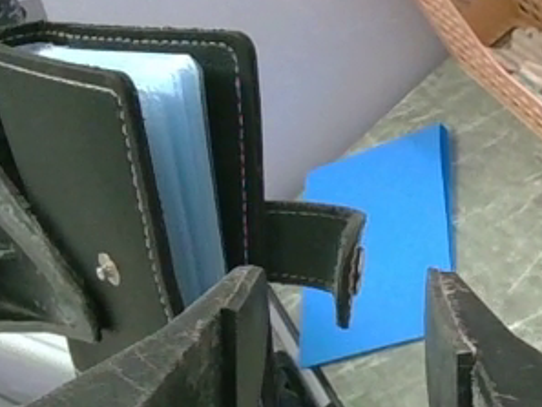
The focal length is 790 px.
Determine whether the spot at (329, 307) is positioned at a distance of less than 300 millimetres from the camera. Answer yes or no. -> no
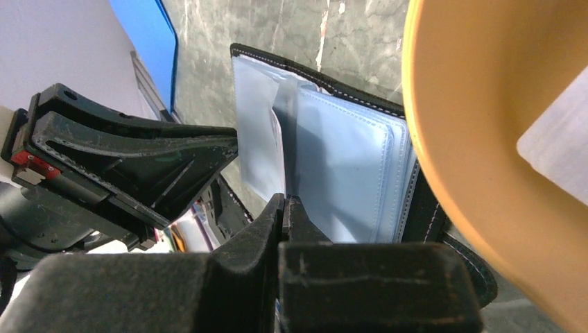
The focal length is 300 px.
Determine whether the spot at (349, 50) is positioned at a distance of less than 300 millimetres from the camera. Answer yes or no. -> yes
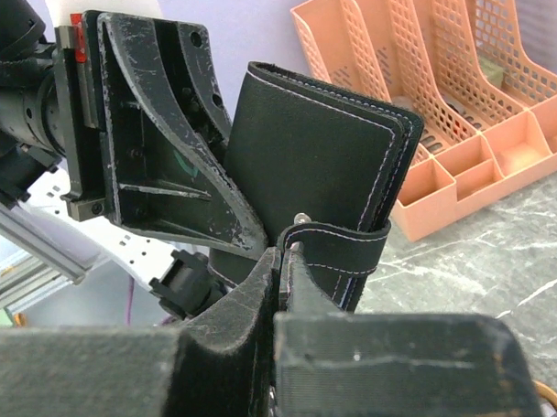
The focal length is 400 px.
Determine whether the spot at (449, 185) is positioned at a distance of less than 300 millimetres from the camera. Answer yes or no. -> no
